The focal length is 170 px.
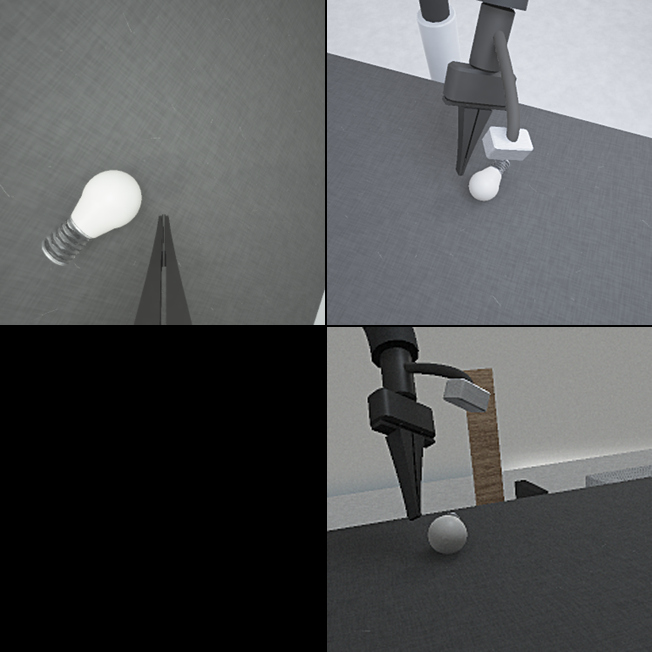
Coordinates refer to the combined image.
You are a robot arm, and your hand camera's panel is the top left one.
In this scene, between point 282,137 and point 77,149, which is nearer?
point 77,149

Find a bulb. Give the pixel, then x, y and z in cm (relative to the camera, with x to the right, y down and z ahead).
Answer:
(95,214), at (-4.7, 3.7, 12.3)

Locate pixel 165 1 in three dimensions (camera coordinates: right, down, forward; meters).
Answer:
(0.003, -0.169, 0.184)

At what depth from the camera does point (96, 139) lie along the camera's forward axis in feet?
0.53

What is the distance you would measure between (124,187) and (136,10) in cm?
17.4

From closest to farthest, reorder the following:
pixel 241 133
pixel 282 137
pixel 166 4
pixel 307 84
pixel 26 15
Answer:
1. pixel 26 15
2. pixel 166 4
3. pixel 241 133
4. pixel 282 137
5. pixel 307 84

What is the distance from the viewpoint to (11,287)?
140 mm

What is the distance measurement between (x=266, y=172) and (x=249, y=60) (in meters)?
0.16

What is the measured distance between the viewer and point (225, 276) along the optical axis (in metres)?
0.23

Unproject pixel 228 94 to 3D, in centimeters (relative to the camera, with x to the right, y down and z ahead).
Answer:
(8.4, -8.7, 22.0)

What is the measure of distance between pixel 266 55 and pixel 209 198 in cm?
22.2

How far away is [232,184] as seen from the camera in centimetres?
22.7

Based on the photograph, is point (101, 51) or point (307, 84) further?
point (307, 84)

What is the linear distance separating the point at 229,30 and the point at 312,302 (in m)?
0.48

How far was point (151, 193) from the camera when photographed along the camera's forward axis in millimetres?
183

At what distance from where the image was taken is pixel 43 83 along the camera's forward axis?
0.14 m

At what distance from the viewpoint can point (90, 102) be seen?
0.16 meters

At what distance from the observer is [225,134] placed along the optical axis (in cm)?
22.0
